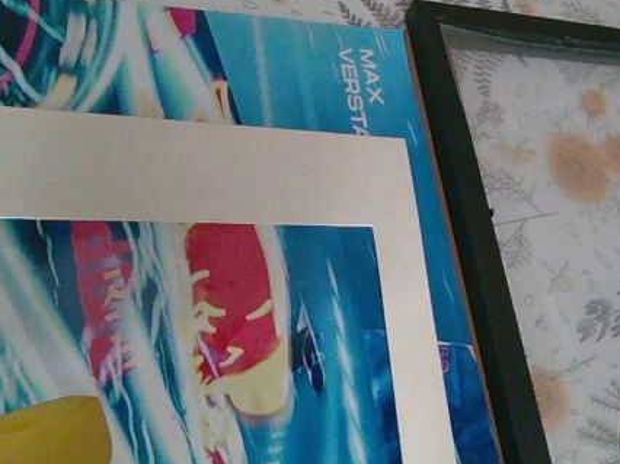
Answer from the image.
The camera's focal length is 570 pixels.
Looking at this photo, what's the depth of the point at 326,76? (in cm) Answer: ~29.6 centimetres
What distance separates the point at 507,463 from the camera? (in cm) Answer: ~24.9 centimetres
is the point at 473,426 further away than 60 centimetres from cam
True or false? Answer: false
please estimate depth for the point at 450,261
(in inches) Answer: ~10.9 inches
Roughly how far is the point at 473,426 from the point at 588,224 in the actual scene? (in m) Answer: ~0.141 metres
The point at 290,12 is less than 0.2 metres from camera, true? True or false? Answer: false
